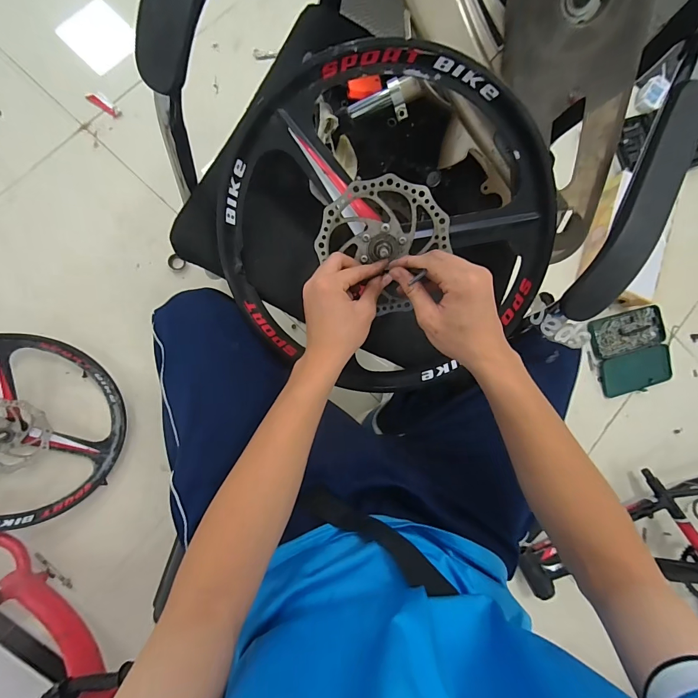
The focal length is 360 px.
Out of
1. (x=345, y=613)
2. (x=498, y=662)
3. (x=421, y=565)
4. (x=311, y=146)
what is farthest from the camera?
(x=311, y=146)

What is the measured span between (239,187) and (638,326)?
1.243 m

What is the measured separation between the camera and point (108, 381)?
2.756 feet

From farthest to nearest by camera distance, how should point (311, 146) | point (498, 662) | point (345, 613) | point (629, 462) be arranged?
point (629, 462)
point (311, 146)
point (345, 613)
point (498, 662)

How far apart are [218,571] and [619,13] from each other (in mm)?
658

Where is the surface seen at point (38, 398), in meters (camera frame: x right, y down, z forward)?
(-0.703, 0.113, 0.818)

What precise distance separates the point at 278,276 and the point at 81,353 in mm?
605

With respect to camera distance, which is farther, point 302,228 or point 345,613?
point 302,228

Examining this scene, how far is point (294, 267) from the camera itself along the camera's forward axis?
51.6 centimetres

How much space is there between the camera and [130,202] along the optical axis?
2.999 ft

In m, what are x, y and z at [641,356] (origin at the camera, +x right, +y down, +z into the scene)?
(0.911, 0.023, 1.129)

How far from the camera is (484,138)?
0.446 metres

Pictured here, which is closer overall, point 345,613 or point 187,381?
point 345,613

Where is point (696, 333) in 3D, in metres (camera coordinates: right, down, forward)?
(1.141, -0.049, 1.189)

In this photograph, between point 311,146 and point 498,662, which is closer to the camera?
point 498,662

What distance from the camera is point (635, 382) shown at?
113.0 centimetres

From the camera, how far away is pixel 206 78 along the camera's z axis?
0.935 m

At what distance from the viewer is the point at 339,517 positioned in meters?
0.444

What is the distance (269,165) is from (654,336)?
1263 millimetres

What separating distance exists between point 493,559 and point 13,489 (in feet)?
3.380

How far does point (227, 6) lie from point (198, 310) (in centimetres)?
99.4

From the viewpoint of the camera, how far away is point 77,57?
0.885 metres

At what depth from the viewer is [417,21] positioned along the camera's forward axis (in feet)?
1.366
